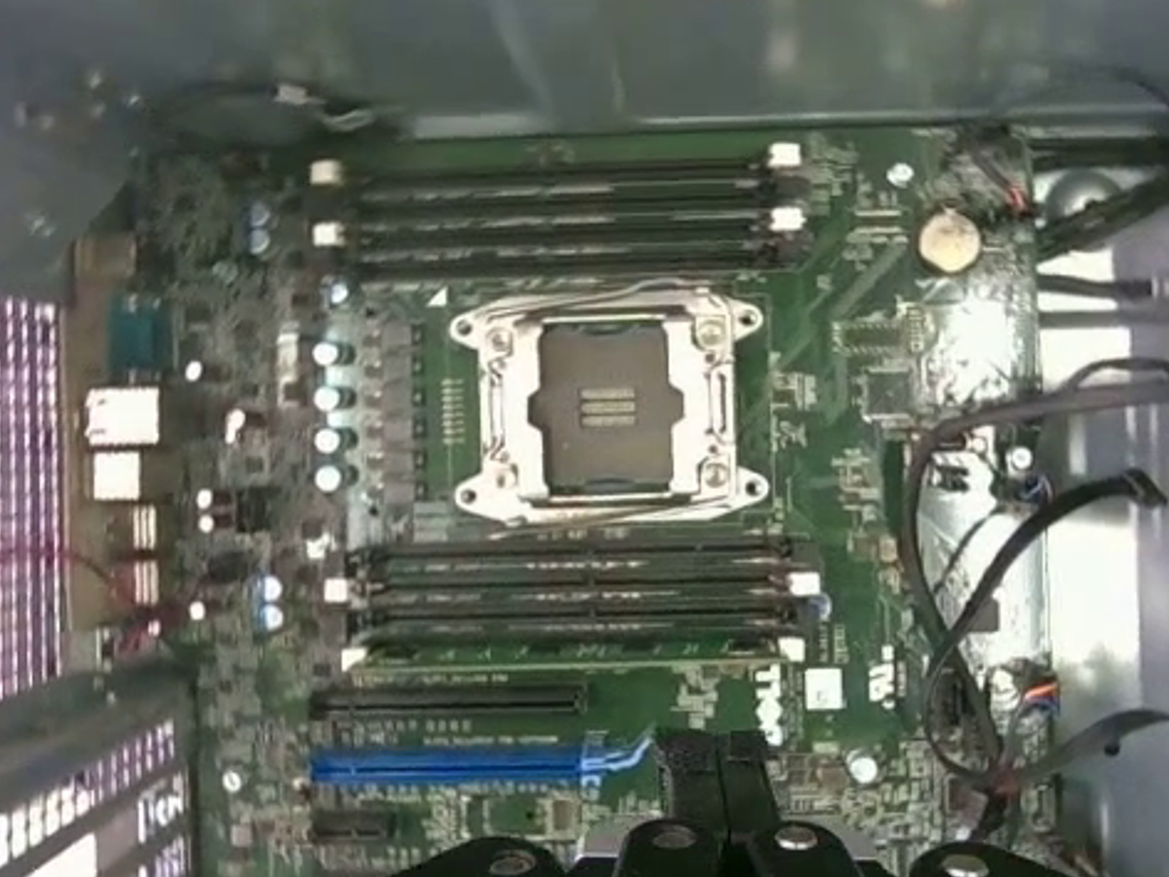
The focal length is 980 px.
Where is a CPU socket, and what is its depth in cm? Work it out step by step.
Position in the image: (605, 382)
Endpoints: (481, 410), (734, 402)
Size in the image = sqrt((734 - 481)**2 + (410 - 402)**2) = 253 px
Real size ~ 8.3 cm
Depth = focal length * real size / size in the image = 980 * 8.3 / 253 = 32.2 cm
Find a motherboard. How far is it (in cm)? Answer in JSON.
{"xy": [538, 424], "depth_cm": 32.2}
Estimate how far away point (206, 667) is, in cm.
32.7
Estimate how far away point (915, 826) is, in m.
0.32
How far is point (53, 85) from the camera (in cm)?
24.7
